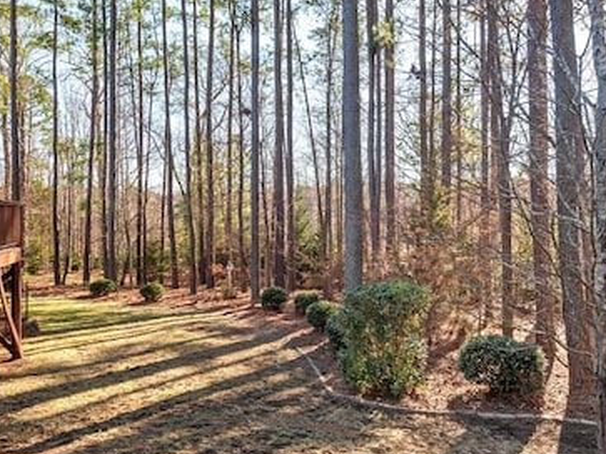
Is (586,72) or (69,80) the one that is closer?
(586,72)

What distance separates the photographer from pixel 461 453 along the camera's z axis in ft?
15.4

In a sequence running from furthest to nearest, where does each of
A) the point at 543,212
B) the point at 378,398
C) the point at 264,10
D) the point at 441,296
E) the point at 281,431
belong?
1. the point at 264,10
2. the point at 441,296
3. the point at 378,398
4. the point at 281,431
5. the point at 543,212

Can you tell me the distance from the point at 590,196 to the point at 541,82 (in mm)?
1626

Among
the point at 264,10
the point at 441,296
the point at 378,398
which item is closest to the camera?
the point at 378,398

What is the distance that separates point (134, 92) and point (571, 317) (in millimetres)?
18818

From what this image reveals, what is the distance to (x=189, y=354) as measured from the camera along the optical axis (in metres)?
8.31

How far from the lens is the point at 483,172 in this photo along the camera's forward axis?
6.66 m

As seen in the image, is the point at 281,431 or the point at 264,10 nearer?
the point at 281,431

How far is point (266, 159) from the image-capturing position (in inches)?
963

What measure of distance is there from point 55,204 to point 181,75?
7107 millimetres

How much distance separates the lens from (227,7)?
16780 mm

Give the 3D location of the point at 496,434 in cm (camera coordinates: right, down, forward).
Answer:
(210, 225, 528)

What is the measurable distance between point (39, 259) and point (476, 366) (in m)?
21.1

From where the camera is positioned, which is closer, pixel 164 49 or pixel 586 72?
pixel 586 72

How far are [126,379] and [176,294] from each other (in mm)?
9984

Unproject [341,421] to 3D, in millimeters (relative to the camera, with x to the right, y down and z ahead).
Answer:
(435, 2188, 5488)

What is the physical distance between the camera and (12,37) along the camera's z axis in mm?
13300

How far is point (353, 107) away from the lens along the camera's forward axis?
8.12 m

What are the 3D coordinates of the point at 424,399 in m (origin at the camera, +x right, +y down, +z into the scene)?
(1.60, 2.25, 6.36)

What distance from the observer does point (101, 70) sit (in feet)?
63.1

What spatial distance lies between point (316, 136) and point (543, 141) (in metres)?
18.6

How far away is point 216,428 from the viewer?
16.7 ft
